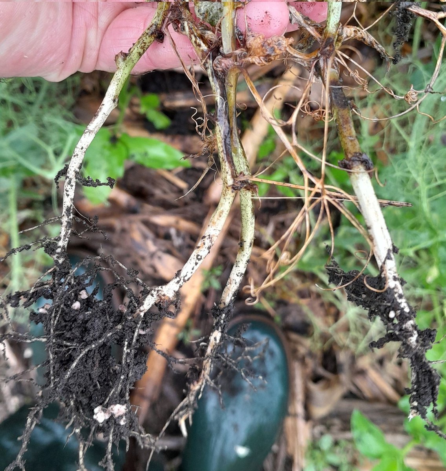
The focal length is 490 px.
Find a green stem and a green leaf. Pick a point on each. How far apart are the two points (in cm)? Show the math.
Green stem: at (14, 236), depth: about 35.2 cm
Green leaf: at (153, 153), depth: about 33.2 cm
Offset across the image: about 11.8 cm
Depth offset = 35.2 - 33.2 = 2.0 cm
Straight-line distance = sqrt(offset across the image^2 + depth offset^2) = sqrt(11.8^2 + 2.0^2) = 12.0 cm
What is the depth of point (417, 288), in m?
0.335
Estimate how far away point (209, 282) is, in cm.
35.3
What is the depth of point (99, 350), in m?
0.250
